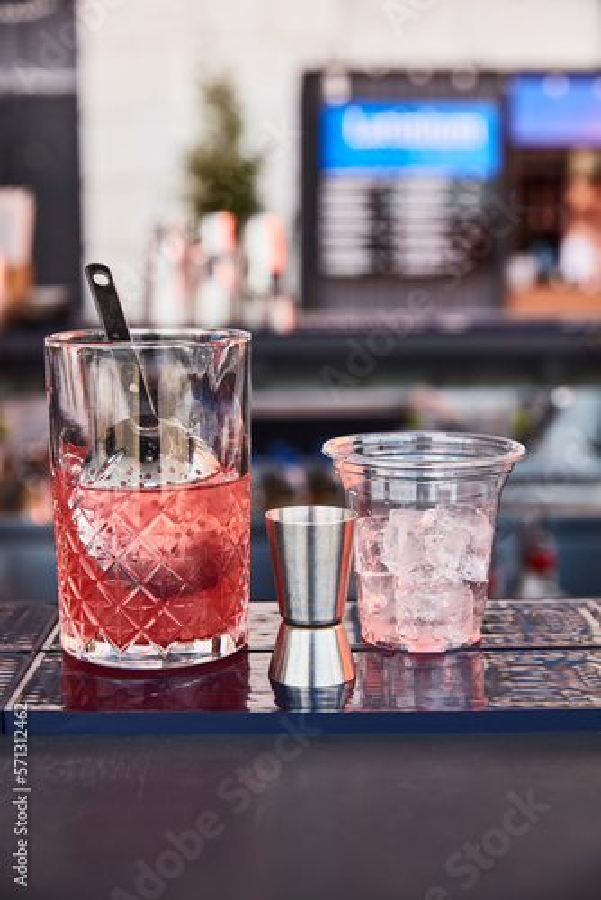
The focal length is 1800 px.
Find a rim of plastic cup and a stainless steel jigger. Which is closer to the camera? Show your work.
Rim of plastic cup: at (423, 456), depth ~ 87.8 cm
Stainless steel jigger: at (312, 594), depth ~ 77.0 cm
Comparison: 77.0 < 87.8
Closer: stainless steel jigger
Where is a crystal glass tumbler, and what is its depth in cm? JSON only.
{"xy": [150, 495], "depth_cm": 78.5}
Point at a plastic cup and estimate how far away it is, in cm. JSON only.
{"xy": [423, 531], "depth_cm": 80.7}
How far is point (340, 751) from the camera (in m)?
0.76
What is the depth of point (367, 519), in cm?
82.2
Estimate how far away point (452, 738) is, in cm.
76.6
